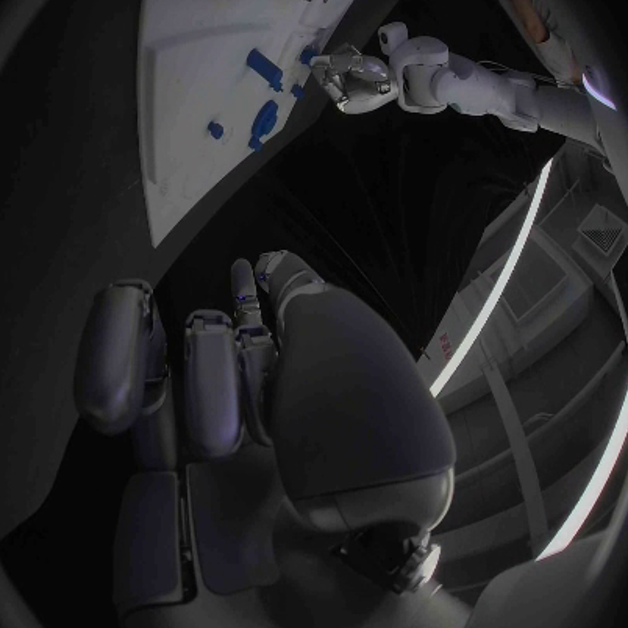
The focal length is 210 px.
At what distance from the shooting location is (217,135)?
168mm

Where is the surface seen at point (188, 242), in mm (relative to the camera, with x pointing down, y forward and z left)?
(-109, 344, 236)

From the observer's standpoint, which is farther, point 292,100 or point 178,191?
point 292,100

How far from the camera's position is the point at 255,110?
249 millimetres

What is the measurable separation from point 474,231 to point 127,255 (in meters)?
1.401

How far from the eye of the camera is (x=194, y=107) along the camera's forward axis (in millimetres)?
125

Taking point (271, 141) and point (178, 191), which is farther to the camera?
point (271, 141)

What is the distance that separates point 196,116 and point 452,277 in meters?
1.156

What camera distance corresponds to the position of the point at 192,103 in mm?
121

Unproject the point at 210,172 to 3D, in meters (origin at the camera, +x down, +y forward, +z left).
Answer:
(-0.165, 0.255, 0.147)

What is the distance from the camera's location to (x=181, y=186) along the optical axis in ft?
0.682

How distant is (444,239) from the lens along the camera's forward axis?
886mm

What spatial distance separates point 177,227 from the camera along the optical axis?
0.268 metres

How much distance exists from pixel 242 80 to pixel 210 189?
0.575 feet

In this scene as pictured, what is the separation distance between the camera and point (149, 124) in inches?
3.96

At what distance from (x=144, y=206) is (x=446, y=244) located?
43.53 inches

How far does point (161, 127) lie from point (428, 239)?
39.65 inches

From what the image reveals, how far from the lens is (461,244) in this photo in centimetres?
93.1

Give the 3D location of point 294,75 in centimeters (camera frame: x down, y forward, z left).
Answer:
(-32.5, 27.1, 2.4)
